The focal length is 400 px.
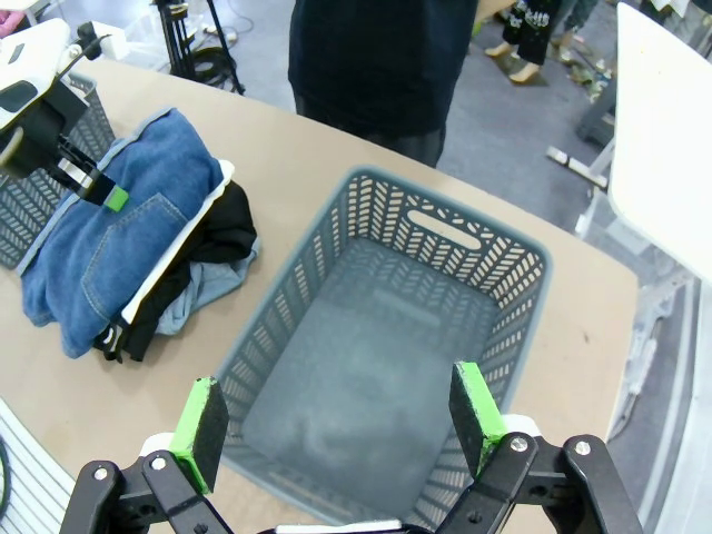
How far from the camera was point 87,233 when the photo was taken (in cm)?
34.9

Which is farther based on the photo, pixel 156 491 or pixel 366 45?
pixel 366 45

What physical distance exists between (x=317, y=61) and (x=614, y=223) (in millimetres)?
1527

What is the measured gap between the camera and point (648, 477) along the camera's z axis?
114.8 cm

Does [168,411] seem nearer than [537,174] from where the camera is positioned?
Yes

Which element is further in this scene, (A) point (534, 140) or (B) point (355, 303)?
(A) point (534, 140)

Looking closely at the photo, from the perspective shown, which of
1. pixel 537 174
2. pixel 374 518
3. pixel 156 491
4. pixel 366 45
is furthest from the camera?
pixel 537 174

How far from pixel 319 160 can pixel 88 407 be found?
449 mm

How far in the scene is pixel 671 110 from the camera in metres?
0.728

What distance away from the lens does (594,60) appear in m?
2.180

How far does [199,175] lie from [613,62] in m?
3.096

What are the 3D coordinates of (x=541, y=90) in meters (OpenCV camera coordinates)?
(1.079, -1.080, 2.011)

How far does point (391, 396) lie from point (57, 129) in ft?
1.332

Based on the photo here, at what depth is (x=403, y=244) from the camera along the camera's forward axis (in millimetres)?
474

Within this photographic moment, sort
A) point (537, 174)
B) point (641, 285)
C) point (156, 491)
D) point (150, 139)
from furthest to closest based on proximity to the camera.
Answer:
1. point (537, 174)
2. point (641, 285)
3. point (150, 139)
4. point (156, 491)

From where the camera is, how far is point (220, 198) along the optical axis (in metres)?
0.415

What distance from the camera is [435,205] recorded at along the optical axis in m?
0.393

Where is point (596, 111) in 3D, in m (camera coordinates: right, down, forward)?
(1.243, -0.849, 1.705)

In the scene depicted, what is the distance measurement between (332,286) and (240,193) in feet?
0.492

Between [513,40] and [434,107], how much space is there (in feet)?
6.103

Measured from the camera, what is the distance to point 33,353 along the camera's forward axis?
413mm

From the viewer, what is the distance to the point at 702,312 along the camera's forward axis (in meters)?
1.391

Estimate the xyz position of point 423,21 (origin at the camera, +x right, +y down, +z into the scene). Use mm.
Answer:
(95, -359, 486)
